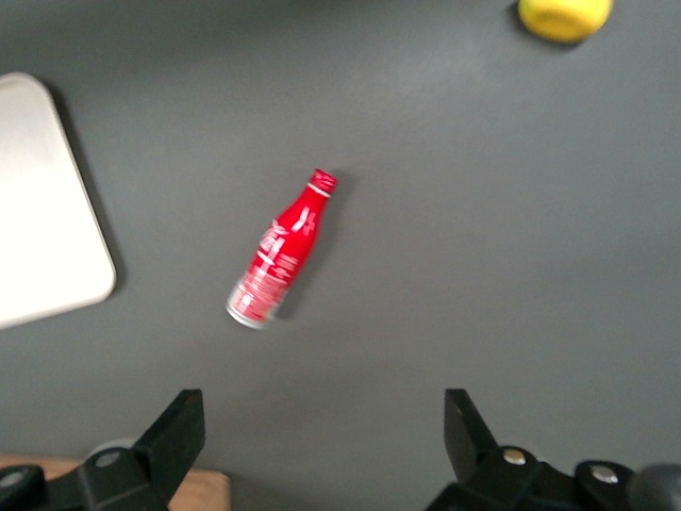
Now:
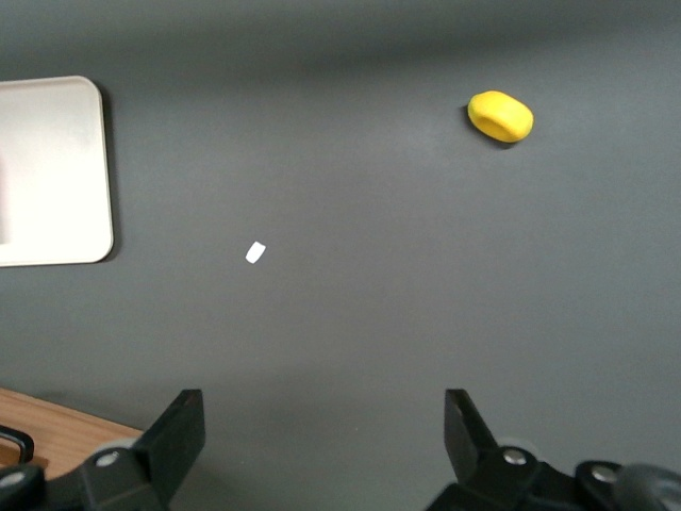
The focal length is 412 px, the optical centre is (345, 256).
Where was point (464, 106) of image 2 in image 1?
[514, 4]
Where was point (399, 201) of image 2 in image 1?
[451, 145]
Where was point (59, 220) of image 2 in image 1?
[44, 260]
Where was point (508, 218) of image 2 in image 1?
[588, 137]
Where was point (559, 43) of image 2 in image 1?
out of view
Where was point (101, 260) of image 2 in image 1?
[110, 294]
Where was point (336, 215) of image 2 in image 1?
[378, 179]
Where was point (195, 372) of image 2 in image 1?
[251, 397]
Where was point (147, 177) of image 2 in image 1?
[135, 183]
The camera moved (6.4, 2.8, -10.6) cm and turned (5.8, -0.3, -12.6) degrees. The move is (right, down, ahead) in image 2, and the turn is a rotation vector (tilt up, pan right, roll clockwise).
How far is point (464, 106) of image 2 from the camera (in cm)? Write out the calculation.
Same point in image 1: (514, 4)
Lens distortion: small
With the camera's turn undone = (514, 4) rotated by (-5.8, 0.3, 12.6) degrees = (552, 97)
Shift in x = 552 - 464 = 88 px
Pixels from centre = 552 - 345 = 207 px
Depth = (focal length * move right - pixels from centre * move ahead) / shift = (412 * 6.4 - 207 * (-10.6)) / 88 = (2636.8 - (-2194.2)) / 88 = 4831 / 88 = 54.9 cm
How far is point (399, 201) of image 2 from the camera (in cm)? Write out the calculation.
Same point in image 1: (451, 145)
Lens distortion: small
With the camera's turn undone = (451, 145) rotated by (-5.8, 0.3, 12.6) degrees = (468, 214)
Shift in x = 468 - 399 = 69 px
Pixels from centre = 468 - 345 = 123 px
Depth = (focal length * move right - pixels from centre * move ahead) / shift = (412 * 6.4 - 123 * (-10.6)) / 69 = (2636.8 - (-1303.8)) / 69 = 3940.6 / 69 = 57.1 cm
